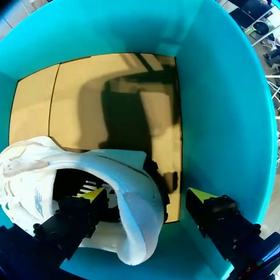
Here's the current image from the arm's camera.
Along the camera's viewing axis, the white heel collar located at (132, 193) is 3 inches out.
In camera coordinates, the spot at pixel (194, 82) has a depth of 5 inches.
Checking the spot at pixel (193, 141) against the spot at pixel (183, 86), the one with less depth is the spot at pixel (193, 141).
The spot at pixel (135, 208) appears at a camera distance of 2 inches.
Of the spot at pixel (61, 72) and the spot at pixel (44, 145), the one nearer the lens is the spot at pixel (44, 145).
